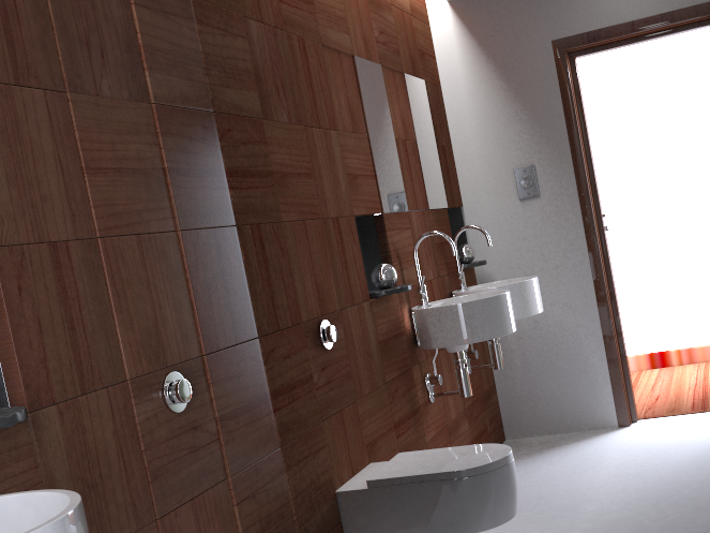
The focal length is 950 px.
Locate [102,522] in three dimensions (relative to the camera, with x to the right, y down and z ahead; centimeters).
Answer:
(-52, 52, 196)

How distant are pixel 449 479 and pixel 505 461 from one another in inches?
6.6

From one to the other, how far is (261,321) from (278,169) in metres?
0.42

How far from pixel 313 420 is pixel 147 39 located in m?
1.09

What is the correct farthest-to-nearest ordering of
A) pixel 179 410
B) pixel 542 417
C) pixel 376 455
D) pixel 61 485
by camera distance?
pixel 376 455 → pixel 542 417 → pixel 179 410 → pixel 61 485

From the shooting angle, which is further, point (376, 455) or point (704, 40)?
point (376, 455)

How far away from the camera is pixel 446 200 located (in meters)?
2.46

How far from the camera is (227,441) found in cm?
243

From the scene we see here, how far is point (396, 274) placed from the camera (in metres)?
2.52

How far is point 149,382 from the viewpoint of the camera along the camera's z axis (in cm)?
219

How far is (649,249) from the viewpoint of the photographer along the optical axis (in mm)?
2278

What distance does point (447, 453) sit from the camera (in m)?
2.51

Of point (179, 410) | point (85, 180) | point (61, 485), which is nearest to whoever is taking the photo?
point (61, 485)

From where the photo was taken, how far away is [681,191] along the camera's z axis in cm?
224

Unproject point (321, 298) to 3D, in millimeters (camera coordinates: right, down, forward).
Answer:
(-90, 88, 2606)

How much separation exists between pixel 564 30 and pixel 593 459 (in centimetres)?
107

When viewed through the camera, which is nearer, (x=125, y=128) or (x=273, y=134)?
(x=125, y=128)

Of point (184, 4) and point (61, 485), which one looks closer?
point (61, 485)

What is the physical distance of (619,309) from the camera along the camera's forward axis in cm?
231

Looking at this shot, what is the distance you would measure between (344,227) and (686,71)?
95cm

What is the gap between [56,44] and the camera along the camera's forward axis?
6.93 ft

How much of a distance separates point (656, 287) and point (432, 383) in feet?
2.09

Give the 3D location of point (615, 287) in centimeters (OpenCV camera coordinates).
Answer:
(64, 5, 232)
